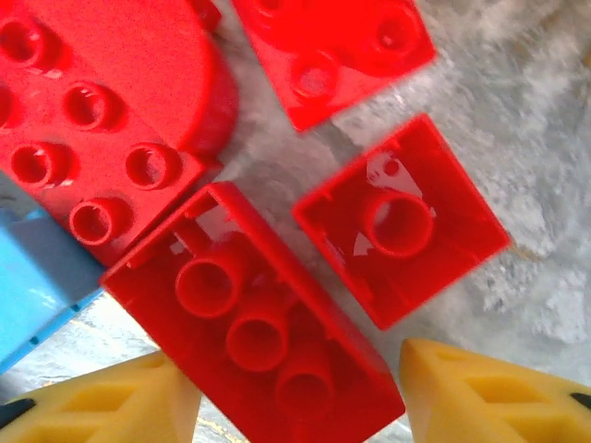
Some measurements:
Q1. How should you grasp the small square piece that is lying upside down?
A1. Grip it by two opposite outer sides.

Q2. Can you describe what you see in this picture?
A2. Several red toy building bricks, some upside down, and a blue piece lie on a mottled grey surface, with yellow gripper fingers at the bottom edge.

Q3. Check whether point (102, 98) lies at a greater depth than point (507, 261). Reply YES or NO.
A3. NO.

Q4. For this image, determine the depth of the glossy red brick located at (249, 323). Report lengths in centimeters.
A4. 7.7

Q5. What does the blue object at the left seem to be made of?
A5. It seems to be made of plastic.

